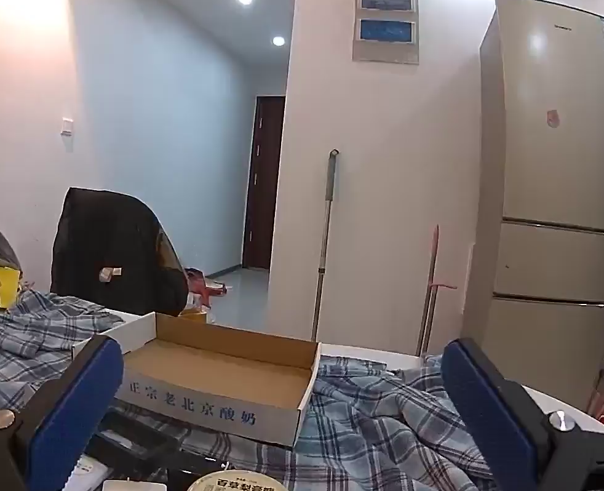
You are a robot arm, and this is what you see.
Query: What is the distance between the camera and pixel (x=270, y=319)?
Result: 1854mm from the camera.
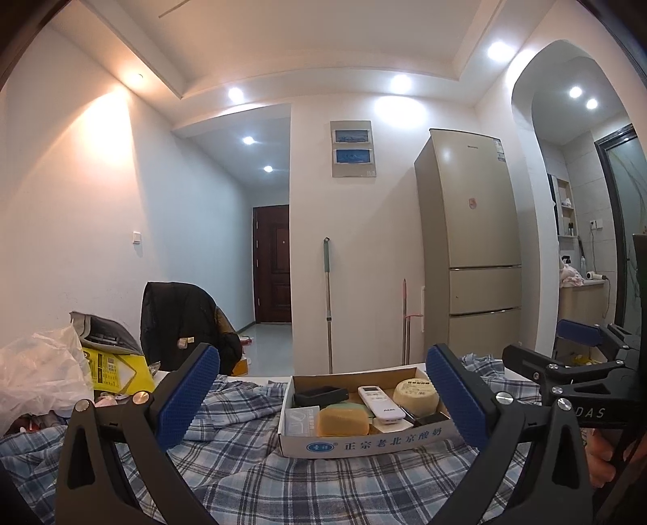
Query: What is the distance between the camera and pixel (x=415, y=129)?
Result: 1683mm from the camera.
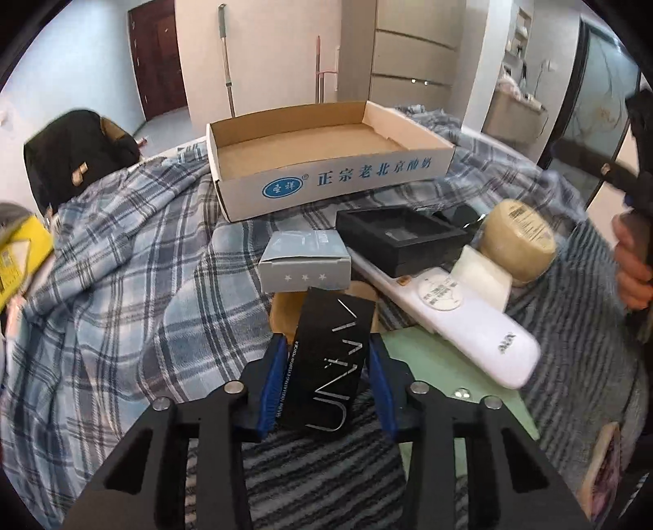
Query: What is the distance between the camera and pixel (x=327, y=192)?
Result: 200mm from the camera.
